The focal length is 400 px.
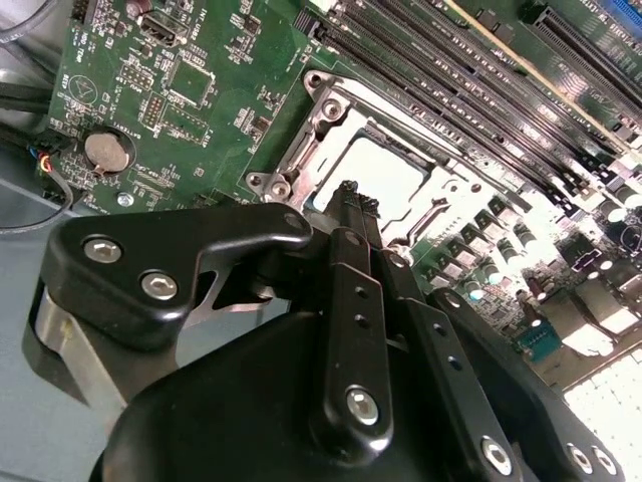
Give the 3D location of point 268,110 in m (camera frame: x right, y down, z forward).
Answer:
(-0.023, -0.057, 0.178)

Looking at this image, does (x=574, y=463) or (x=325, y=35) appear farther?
(x=325, y=35)

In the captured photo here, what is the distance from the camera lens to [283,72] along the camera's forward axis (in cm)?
16.9

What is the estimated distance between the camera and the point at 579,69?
0.161 meters

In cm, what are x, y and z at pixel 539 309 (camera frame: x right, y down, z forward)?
(13.3, 4.3, 24.0)

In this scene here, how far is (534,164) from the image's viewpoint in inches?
7.39

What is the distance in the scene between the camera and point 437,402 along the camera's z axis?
2.86 inches

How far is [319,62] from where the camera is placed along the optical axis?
16.6cm

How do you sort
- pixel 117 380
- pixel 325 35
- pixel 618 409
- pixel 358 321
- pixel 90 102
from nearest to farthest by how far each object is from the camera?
1. pixel 117 380
2. pixel 358 321
3. pixel 325 35
4. pixel 90 102
5. pixel 618 409

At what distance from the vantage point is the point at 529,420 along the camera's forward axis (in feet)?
0.278

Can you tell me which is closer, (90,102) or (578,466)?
(578,466)

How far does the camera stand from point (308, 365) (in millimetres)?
75

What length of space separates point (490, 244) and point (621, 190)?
67 mm

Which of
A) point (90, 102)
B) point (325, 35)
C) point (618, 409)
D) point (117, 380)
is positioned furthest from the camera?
point (618, 409)

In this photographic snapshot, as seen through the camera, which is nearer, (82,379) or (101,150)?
(82,379)

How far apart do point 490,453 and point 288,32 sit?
0.518 ft

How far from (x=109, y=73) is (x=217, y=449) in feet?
0.563

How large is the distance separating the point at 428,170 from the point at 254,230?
0.373 feet

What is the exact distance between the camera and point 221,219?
0.099 m

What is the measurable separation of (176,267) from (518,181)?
17.5 centimetres

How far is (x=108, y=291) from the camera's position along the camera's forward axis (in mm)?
67

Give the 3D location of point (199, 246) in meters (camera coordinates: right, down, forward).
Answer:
(-0.026, 0.002, 0.086)

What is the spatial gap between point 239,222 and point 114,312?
0.133ft
